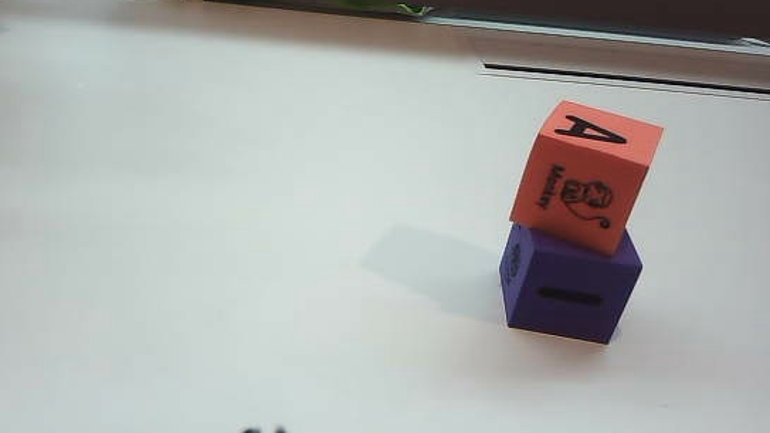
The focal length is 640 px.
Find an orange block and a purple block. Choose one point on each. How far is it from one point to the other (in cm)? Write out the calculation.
Orange block: at (592, 154), depth: about 29.1 cm
Purple block: at (563, 288), depth: about 31.5 cm
Difference in the image plane: about 6.4 cm
Depth difference = 31.5 - 29.1 = 2.4 cm
Straight-line distance = sqrt(difference in the image plane^2 + depth difference^2) = sqrt(6.4^2 + 2.4^2) = 6.8 cm
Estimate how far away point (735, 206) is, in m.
0.462
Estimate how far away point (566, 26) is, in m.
0.783
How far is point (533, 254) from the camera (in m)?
0.307
